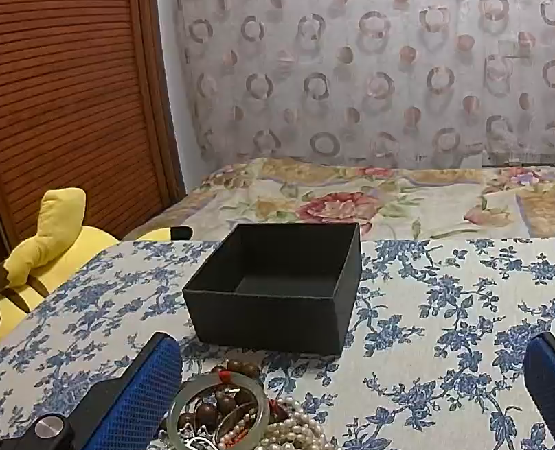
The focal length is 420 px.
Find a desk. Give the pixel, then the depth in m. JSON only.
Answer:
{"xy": [527, 307], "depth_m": 0.318}

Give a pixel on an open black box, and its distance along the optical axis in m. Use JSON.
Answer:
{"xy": [280, 307], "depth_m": 0.313}

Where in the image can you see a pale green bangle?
(180,434)

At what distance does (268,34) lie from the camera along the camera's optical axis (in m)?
2.112

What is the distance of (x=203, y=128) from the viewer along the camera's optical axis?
8.079 ft

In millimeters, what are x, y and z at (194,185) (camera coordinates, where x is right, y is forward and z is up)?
(-518, 2572, 239)

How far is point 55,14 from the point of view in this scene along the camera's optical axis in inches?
37.68

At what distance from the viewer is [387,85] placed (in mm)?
2044

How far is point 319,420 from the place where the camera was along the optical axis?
0.265 m

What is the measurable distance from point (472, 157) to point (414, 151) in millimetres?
315

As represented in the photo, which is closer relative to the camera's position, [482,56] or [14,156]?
[14,156]

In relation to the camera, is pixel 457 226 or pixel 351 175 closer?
pixel 457 226

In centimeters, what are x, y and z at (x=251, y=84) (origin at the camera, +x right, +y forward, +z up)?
(-16.3, 225.8, 77.5)

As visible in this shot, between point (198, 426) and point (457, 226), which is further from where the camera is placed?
point (457, 226)

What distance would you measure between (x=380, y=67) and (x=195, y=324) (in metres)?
1.980

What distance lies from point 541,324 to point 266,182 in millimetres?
1271

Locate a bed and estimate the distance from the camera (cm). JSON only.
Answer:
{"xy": [390, 197], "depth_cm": 131.0}

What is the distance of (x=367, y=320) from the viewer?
35.5cm

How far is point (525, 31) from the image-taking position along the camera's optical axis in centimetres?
167.2

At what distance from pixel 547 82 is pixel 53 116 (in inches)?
83.87

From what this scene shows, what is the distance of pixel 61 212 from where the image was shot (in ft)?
2.427
